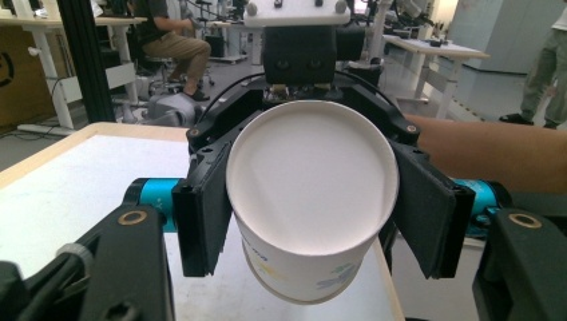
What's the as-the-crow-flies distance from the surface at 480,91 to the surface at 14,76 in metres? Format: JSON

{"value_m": 4.94}

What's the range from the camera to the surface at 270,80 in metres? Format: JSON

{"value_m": 0.17}

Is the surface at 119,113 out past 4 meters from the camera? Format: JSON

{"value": false}

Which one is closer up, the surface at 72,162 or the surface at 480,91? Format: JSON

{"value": "surface at 72,162"}

